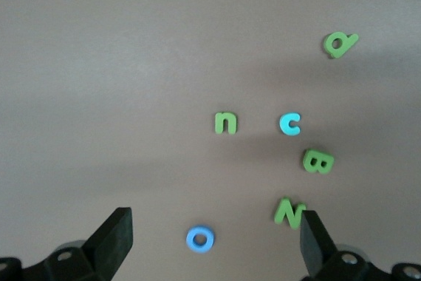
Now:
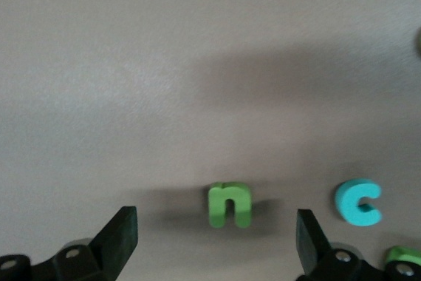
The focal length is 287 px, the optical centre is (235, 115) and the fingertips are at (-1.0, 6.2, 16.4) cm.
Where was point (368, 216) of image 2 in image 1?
[294, 130]
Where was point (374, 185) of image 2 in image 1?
[297, 114]
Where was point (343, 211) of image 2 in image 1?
[281, 126]
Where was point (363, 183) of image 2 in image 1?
[292, 113]
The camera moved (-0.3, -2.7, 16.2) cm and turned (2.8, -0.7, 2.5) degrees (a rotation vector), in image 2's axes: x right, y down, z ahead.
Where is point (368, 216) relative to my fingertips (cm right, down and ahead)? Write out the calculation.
In image 1: (294, 130)
Lens distortion: small
With the camera's turn undone = (294, 130) rotated by (-2.8, 0.7, -2.5) degrees = (299, 141)
Disparity in y = 141 − 216 = -75 px
Pixels from centre = 141 − 115 = 26 px
Depth = (focal length × move down − pixels from centre × move ahead) / disparity = (287 × (-2.7) − 26 × 16.2) / (-75) = (-774.9 − 421.2) / (-75) = -1196.1 / (-75) = 15.9 cm
Right of the camera = (x − centre x) × depth / focal length = (368 − 235) × 15.9 / 287 = 7.4 cm
Down from the camera = (y − centre y) × depth / focal length = (216 − 115) × 15.9 / 287 = 5.6 cm
From the fingertips = (right, down, depth) − fingertips = (7.4, 5.6, 15.9) − (-1.0, 6.2, 16.4) = (8.4, -0.6, -0.5) cm
Between the fingers? no
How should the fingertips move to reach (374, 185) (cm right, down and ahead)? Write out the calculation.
In image 1: (297, 114)
Lens distortion: small
With the camera's turn undone = (297, 114) rotated by (-2.8, 0.7, -2.5) degrees = (301, 125)
Disparity in x = 301 − 374 = -73 px
Pixels from centre = 301 − 235 = 66 px
Depth = (focal length × move right − pixels from centre × move ahead) / disparity = (287 × (-0.3) − 66 × 16.2) / (-73) = (-86.1 − 1069.2) / (-73) = -1155.3 / (-73) = 15.8 cm
Right of the camera = (x − centre x) × depth / focal length = (374 − 235) × 15.8 / 287 = 7.7 cm
Down from the camera = (y − centre y) × depth / focal length = (185 − 115) × 15.8 / 287 = 3.9 cm
From the fingertips = (right, down, depth) − fingertips = (7.7, 3.9, 15.8) − (-1.0, 6.2, 16.4) = (8.7, -2.3, -0.6) cm
Between the fingers? no
